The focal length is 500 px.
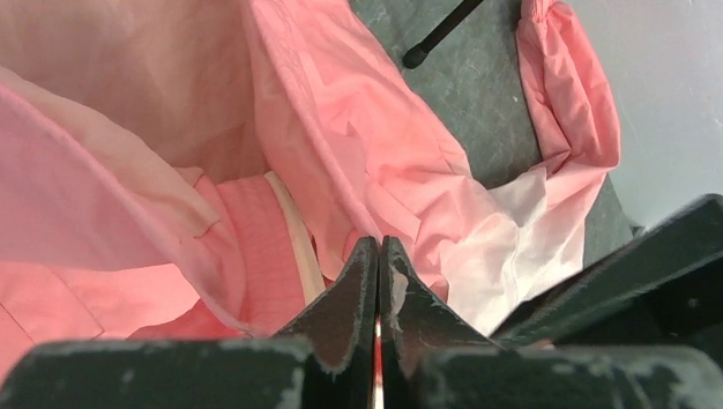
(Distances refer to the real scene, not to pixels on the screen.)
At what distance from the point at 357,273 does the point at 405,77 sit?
42.3 centimetres

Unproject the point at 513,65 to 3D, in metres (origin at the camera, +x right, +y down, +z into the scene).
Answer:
(0.194, -0.178, 0.621)

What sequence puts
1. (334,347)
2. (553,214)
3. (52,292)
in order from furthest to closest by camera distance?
(553,214), (52,292), (334,347)

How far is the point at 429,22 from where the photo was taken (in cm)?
53.2

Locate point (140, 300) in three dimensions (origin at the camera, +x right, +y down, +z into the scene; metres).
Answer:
(-0.143, 0.062, 0.333)

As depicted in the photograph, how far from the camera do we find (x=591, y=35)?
688 millimetres

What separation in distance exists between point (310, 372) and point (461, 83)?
0.55 metres

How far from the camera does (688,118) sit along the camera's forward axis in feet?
2.21

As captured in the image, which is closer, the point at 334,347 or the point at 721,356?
the point at 334,347

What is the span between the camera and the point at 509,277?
0.51 m

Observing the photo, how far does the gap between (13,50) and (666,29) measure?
0.70 m

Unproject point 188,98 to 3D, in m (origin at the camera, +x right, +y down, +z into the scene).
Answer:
(-0.123, -0.076, 0.359)

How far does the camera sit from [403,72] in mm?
502

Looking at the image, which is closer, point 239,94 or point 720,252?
point 720,252

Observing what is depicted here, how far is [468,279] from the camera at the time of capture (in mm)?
488

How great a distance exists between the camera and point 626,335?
0.657 feet

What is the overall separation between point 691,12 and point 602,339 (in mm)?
590

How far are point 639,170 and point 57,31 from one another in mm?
778

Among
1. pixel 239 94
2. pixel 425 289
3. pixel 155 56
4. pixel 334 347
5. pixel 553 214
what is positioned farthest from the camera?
pixel 553 214

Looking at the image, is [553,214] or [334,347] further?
[553,214]

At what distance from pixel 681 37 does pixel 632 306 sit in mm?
584

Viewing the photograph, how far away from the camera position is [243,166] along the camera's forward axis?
0.38 m

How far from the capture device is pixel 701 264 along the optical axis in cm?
17.7
